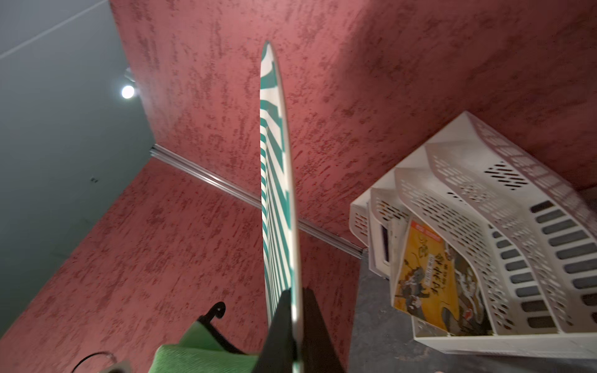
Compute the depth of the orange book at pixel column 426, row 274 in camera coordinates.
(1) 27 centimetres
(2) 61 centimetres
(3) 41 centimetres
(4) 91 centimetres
3
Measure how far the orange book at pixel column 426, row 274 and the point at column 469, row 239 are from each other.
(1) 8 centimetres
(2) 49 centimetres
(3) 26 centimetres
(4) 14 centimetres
4
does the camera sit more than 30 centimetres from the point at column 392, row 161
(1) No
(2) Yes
2
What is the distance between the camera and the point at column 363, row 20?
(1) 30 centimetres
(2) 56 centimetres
1
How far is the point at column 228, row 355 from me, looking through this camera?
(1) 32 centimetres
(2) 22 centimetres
2
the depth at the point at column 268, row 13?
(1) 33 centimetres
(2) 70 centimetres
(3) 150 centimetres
1
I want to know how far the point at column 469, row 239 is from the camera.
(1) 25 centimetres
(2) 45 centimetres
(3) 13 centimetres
2
